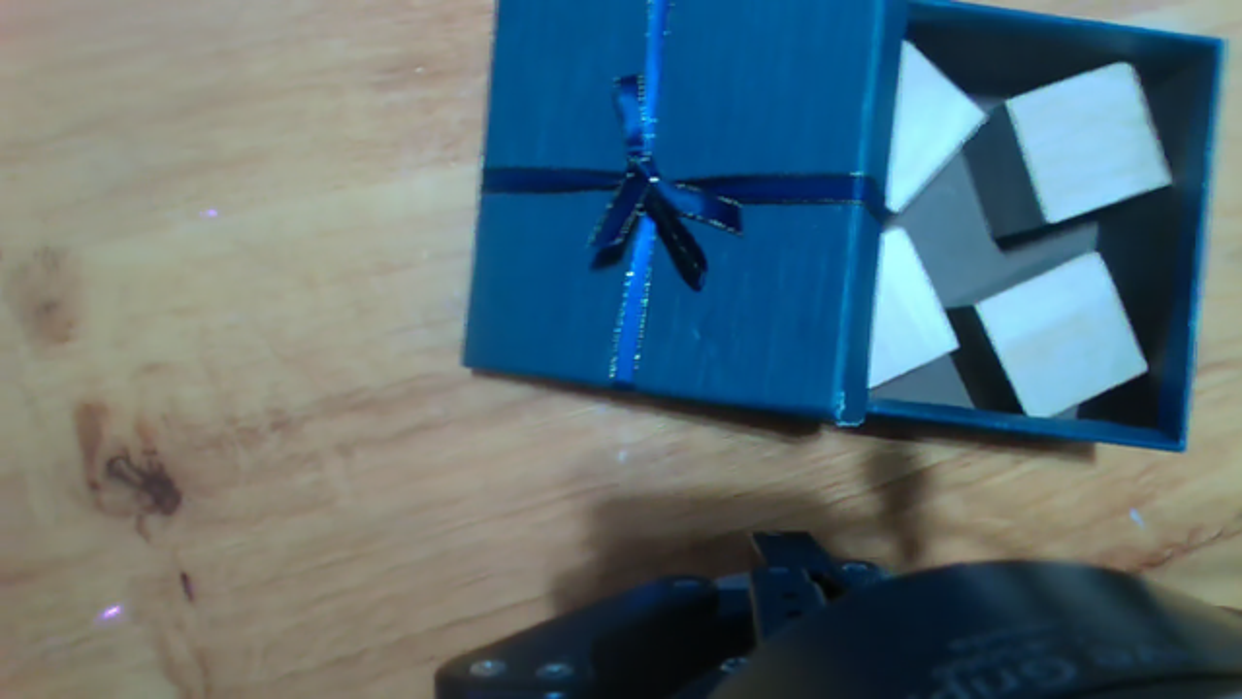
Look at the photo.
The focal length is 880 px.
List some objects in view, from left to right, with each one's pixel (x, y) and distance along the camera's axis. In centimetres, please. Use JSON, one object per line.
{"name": "blue gift box", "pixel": [680, 199], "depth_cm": 30.0}
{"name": "white cube", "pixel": [913, 329], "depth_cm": 32.6}
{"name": "white cube", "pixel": [934, 117], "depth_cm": 32.5}
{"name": "white cube", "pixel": [1062, 338], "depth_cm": 32.8}
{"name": "white cube", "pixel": [1089, 142], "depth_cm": 32.9}

